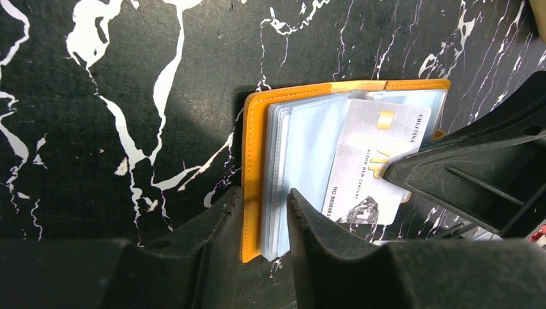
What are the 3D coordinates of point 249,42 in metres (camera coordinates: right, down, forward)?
(-0.008, -0.050, 0.120)

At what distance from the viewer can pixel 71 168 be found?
100 millimetres

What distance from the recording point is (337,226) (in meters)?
0.088

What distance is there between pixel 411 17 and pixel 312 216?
15.5 centimetres

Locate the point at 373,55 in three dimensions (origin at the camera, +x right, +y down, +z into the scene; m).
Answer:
(0.064, -0.062, 0.169)

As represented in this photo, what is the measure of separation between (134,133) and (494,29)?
1.017ft

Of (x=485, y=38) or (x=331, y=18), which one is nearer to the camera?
(x=331, y=18)

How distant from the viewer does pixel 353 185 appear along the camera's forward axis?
18.2 cm

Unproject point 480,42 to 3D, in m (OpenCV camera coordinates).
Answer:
(0.186, -0.101, 0.241)

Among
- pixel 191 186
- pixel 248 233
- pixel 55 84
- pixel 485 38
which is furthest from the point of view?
pixel 485 38

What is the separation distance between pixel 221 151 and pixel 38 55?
0.075m

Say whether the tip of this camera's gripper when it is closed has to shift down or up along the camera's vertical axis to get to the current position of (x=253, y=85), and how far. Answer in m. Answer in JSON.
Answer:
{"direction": "up", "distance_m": 0.051}

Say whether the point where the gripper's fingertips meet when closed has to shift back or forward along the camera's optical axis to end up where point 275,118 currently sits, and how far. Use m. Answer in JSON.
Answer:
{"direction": "back", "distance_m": 0.020}

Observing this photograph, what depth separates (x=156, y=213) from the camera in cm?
12.7

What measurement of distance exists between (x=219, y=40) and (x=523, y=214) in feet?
0.658

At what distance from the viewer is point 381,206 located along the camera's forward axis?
0.191 m

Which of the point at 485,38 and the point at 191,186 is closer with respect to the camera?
the point at 191,186

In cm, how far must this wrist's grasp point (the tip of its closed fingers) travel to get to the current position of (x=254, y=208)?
1.2

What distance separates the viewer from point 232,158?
13.9cm

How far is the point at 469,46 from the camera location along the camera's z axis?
234mm

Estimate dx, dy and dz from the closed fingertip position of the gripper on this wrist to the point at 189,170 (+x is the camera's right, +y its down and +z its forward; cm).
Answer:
(-3.4, -1.1, -2.1)

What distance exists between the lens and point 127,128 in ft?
0.347

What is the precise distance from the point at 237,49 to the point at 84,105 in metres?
0.062

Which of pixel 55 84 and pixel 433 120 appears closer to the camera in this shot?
pixel 55 84

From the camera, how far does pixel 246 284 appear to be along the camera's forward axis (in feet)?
0.615

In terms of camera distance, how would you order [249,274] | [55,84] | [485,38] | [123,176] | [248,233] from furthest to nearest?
[485,38] > [249,274] > [248,233] > [123,176] > [55,84]
